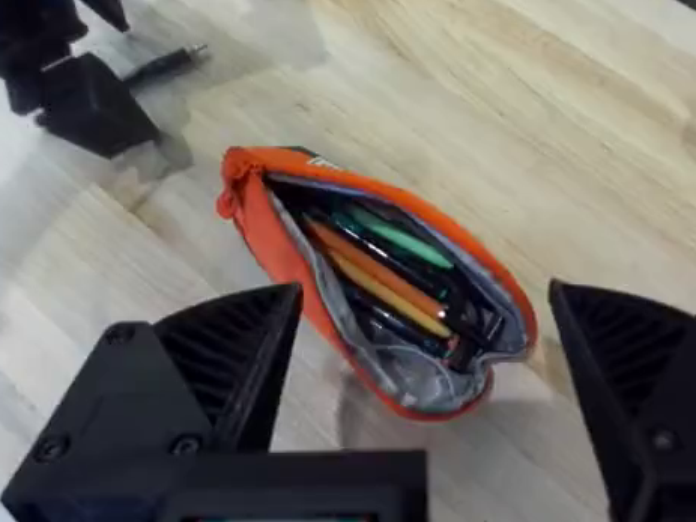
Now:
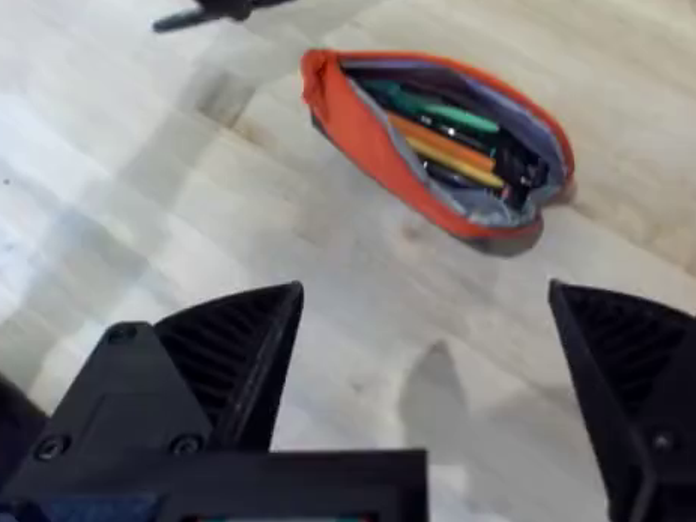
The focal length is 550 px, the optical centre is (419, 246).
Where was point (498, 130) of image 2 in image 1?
[451, 267]
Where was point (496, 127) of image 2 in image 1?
[449, 263]
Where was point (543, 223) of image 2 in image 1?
[493, 384]
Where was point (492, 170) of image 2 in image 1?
[438, 317]
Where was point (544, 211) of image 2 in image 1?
[496, 368]
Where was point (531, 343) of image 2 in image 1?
out of view
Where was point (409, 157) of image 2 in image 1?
[337, 298]
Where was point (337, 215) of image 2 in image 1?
hidden
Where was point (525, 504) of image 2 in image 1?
out of view
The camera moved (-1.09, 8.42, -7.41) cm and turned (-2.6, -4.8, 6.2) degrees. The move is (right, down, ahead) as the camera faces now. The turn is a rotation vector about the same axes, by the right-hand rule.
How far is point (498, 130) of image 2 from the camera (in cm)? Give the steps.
In image 1: (451, 267)
Lens distortion: small
Corrected for the turn = (451, 267) rotated by (2.6, 4.8, -6.2) degrees = (498, 236)
Disparity in y = 236 − 130 = 106 px
Pixels from centre = 236 − 246 = -10 px
Depth = (focal length × move down − pixels from centre × move ahead) ÷ disparity = (550 × 8.42 − (-10) × (-7.41)) ÷ 106 = (4631 − 74.1) ÷ 106 = 4556.9 ÷ 106 = 43.0 cm
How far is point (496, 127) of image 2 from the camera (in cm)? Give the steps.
In image 1: (449, 263)
Lens distortion: small
Corrected for the turn = (449, 263) rotated by (2.6, 4.8, -6.2) degrees = (496, 232)
Disparity in y = 232 − 127 = 105 px
Pixels from centre = 232 − 246 = -14 px
Depth = (focal length × move down − pixels from centre × move ahead) ÷ disparity = (550 × 8.42 − (-14) × (-7.41)) ÷ 105 = (4631 − 103.74) ÷ 105 = 4527.26 ÷ 105 = 43.1 cm
